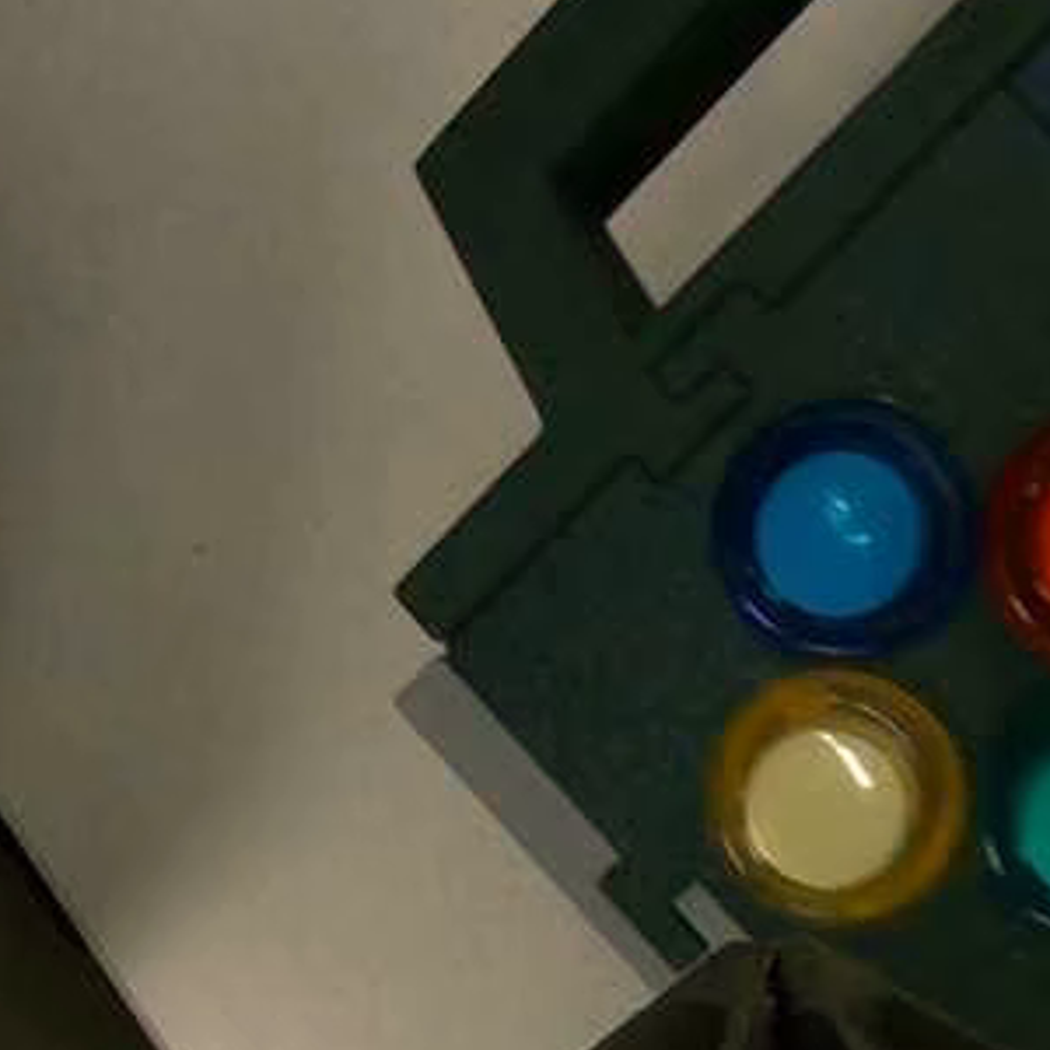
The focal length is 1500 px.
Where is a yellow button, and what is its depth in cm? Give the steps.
Position in the image: (834, 792)
Endpoints: (708, 798), (967, 798)
Size in the image = 967 - 708 = 259 px
Physical size ≈ 3.3 cm
Depth = focal length * physical size / size in the image = 1500 * 3.3 / 259 = 19.1 cm
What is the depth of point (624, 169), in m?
0.199
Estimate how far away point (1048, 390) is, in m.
0.179
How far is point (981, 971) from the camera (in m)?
0.191
